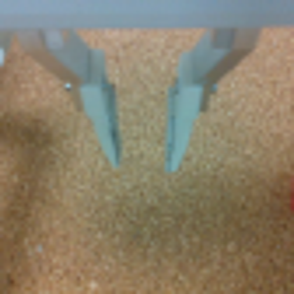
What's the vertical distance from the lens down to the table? 26.5 centimeters.
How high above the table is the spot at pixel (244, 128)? 0.0 centimeters.
